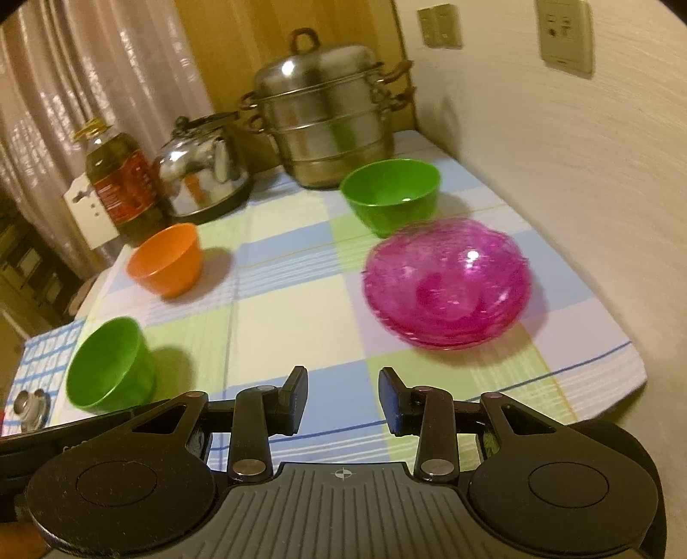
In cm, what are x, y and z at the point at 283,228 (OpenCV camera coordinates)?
(-9.9, -12.5, 58.4)

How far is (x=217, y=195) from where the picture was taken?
673 mm

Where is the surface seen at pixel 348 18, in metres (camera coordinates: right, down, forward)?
(0.029, -0.683, 0.575)

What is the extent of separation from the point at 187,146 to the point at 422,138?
0.57 metres

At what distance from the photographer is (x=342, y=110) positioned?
0.52 m

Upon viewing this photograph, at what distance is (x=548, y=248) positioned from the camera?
0.38 meters

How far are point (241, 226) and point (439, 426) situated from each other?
628 millimetres

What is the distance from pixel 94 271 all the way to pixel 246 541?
8.525 ft

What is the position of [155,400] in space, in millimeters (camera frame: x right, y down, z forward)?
(-246, 141, 372)

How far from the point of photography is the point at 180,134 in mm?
628

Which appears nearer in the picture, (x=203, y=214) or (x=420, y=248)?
(x=420, y=248)

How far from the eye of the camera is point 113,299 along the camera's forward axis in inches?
22.92

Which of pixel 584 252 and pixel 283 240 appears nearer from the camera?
pixel 584 252

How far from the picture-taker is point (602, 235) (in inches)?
10.71

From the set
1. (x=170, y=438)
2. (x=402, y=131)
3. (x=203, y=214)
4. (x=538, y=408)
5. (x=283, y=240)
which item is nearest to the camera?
(x=170, y=438)

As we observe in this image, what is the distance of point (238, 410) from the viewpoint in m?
0.08

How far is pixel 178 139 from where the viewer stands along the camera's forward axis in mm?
628

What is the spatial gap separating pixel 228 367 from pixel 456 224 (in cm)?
34.0

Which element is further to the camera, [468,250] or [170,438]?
[468,250]

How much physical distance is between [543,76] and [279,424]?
0.44m

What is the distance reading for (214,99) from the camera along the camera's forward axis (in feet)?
2.20

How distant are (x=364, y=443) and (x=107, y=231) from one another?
1760 mm

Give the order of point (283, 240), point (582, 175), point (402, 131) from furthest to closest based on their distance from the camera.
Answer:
point (402, 131)
point (283, 240)
point (582, 175)
